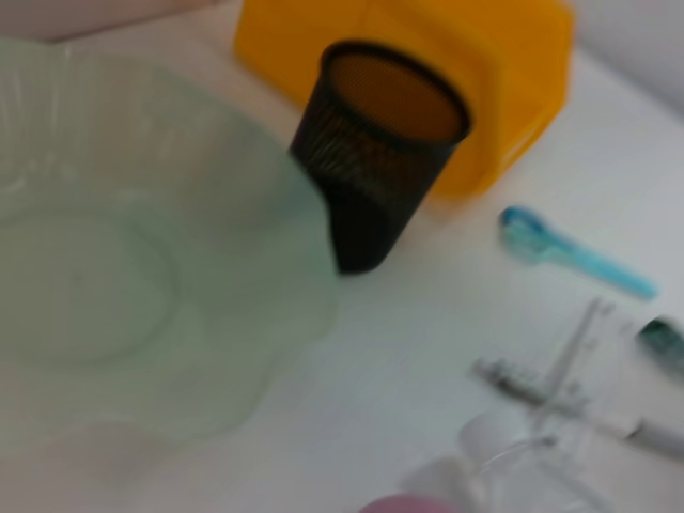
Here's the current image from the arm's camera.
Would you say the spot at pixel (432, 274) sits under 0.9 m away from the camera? Yes.
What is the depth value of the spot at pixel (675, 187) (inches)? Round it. Somewhere near 24 in.
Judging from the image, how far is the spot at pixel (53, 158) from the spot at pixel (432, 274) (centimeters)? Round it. That's roughly 22 cm.
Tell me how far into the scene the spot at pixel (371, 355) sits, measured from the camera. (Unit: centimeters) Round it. Roughly 34 cm.
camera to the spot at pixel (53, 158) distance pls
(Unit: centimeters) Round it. I'd estimate 33 cm.
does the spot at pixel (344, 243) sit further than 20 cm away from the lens Yes.
